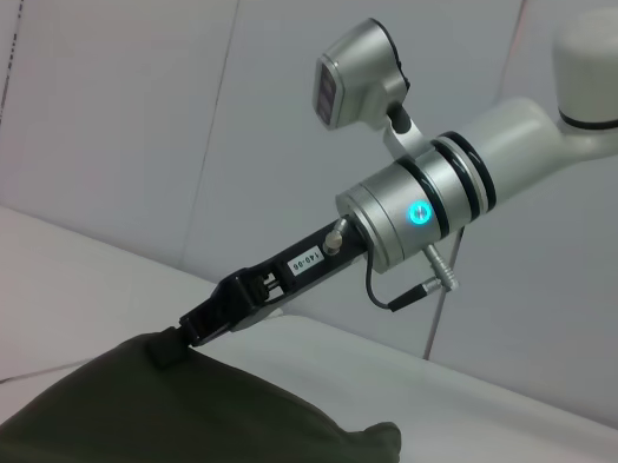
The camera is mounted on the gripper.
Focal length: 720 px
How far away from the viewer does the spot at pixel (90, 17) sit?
1003 millimeters, roughly.
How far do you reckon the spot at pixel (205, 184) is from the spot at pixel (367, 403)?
It's about 418 millimeters.
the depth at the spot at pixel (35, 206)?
Somewhere near 1061 millimeters.
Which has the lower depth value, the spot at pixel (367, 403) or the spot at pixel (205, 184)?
Should be the spot at pixel (367, 403).
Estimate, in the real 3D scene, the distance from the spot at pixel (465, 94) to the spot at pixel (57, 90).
It's about 584 millimeters.
